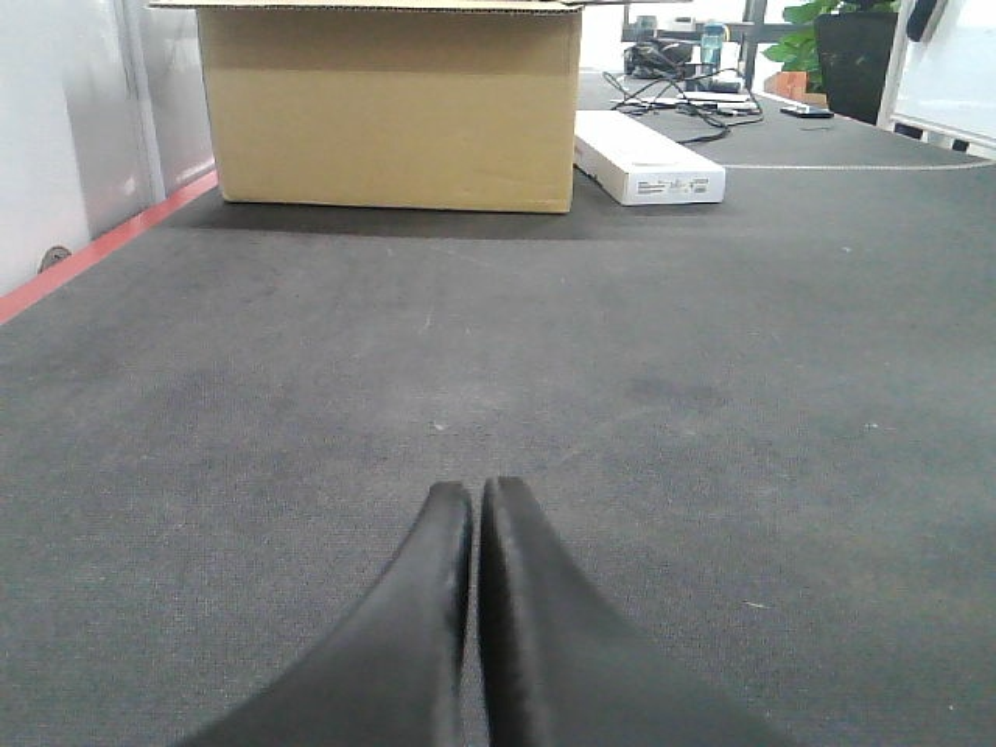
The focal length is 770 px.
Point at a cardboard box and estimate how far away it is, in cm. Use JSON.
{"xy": [371, 101], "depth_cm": 94.6}
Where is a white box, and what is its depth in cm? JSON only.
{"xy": [638, 164], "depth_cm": 106.4}
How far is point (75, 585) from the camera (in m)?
0.355
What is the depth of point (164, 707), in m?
0.295
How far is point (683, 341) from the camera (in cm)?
62.1
